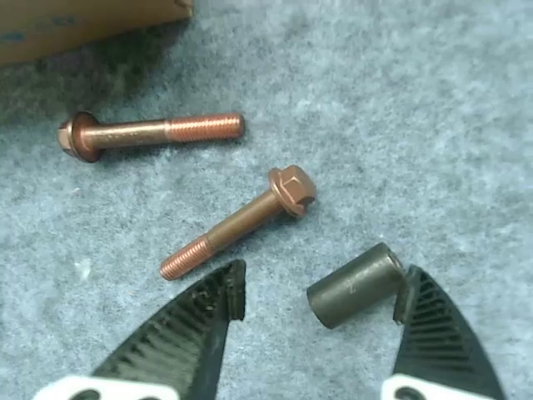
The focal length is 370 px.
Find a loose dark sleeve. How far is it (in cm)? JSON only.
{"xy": [354, 285], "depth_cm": 13.0}
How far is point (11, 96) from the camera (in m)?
0.17
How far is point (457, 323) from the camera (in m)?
0.10
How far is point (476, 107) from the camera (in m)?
0.12
